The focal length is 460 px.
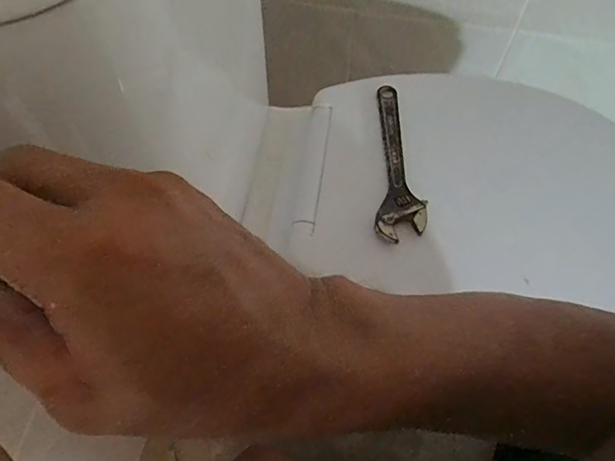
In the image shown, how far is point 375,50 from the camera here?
2.538ft

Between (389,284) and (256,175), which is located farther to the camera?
(256,175)

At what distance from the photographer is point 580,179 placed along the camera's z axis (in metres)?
0.641

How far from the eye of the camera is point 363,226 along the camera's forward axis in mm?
447

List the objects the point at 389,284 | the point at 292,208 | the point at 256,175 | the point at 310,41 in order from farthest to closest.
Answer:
the point at 310,41 → the point at 256,175 → the point at 292,208 → the point at 389,284

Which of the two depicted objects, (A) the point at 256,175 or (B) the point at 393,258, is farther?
(A) the point at 256,175

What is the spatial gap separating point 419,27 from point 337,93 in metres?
0.278

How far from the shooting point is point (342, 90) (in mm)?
520

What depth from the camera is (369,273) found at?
1.435ft

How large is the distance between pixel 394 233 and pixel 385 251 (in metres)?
0.020

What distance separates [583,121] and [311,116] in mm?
329

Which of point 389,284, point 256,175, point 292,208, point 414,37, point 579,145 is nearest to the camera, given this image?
point 389,284

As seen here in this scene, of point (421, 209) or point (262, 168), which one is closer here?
point (421, 209)

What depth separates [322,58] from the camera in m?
0.828

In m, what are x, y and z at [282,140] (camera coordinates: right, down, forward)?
(-0.029, -0.103, 0.542)

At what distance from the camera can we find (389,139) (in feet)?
1.599

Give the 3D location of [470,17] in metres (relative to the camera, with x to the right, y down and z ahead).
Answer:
(0.237, -0.308, 0.685)

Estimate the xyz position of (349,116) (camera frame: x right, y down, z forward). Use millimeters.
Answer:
(47, -123, 510)

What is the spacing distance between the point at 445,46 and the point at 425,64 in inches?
1.52

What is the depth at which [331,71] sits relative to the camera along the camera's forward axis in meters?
0.841

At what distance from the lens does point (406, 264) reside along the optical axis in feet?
1.414

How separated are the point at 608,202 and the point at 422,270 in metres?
0.379
